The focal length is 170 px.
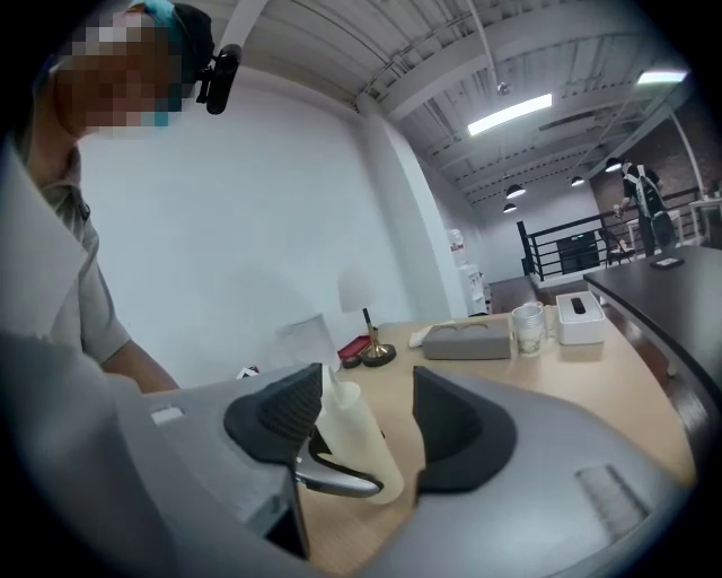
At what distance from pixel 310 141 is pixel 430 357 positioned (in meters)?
1.363

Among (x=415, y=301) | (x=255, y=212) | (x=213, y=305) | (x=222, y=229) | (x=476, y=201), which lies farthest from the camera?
(x=476, y=201)

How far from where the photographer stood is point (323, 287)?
0.805 meters

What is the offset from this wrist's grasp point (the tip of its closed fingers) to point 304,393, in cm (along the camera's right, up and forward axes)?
(-2.4, -0.3, -3.3)

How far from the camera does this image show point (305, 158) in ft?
2.824

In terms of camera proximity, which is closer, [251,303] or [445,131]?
[251,303]

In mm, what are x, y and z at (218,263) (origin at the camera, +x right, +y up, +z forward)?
(-537, 65, 504)

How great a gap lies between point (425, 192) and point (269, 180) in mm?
1322

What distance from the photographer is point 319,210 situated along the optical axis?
2.871ft

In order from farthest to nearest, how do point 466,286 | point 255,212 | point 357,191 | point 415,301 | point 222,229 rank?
point 466,286 → point 415,301 → point 357,191 → point 255,212 → point 222,229

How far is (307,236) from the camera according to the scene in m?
0.795

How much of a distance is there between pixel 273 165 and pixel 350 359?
0.992 metres

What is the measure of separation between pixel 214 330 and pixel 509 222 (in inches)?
225.62

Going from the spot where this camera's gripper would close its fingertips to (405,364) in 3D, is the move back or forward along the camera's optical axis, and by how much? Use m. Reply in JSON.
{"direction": "forward", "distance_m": 0.391}

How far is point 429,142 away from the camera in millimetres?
2308

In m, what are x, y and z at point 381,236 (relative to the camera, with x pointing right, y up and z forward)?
(0.121, 0.333, 1.227)

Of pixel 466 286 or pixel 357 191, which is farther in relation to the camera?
pixel 466 286

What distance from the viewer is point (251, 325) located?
1.806 feet

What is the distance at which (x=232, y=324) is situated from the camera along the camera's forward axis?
507 millimetres

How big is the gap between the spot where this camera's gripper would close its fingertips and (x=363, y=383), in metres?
0.434

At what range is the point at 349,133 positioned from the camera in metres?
1.240

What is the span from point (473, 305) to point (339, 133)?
2134mm

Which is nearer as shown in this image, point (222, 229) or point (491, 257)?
point (222, 229)

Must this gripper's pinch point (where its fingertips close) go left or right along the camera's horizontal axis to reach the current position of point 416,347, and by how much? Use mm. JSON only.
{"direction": "right", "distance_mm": 194}

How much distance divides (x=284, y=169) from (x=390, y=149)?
3.168ft

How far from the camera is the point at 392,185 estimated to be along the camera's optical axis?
4.278 feet

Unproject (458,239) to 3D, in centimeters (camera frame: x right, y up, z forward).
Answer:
(106.6, 47.7, 177.8)
